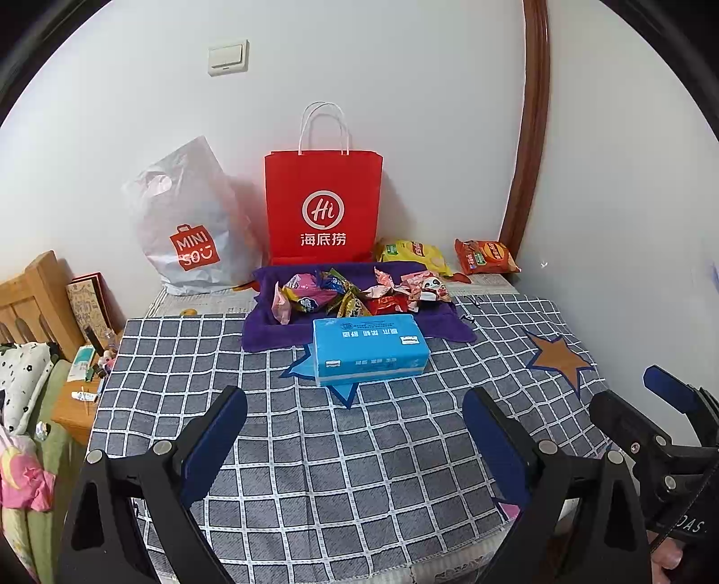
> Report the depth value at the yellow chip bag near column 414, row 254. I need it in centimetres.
The yellow chip bag near column 414, row 254 sits about 65.6 cm away.
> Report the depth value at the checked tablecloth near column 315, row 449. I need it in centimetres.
The checked tablecloth near column 315, row 449 sits about 29.6 cm away.
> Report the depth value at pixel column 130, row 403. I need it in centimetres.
Pixel column 130, row 403 sits about 29.3 cm away.
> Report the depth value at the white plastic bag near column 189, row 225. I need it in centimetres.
The white plastic bag near column 189, row 225 sits about 43.5 cm away.
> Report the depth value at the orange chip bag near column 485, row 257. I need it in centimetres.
The orange chip bag near column 485, row 257 sits about 69.9 cm away.
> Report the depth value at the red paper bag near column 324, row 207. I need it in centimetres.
The red paper bag near column 324, row 207 sits about 52.7 cm away.
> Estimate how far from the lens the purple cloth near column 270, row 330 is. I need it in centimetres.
I'd estimate 41.3 cm.
